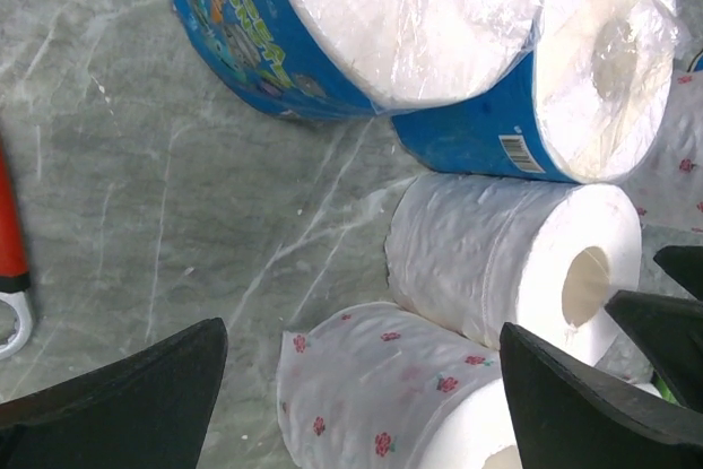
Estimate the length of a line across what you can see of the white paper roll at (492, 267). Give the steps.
True size ≈ 13.8 cm
Edge pixels: (388, 260), (638, 277)
Apparent size = √((638 - 388)² + (277 - 260)²) = 251 px
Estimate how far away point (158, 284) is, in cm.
22.2
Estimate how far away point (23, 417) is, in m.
0.074
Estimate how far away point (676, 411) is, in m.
0.082
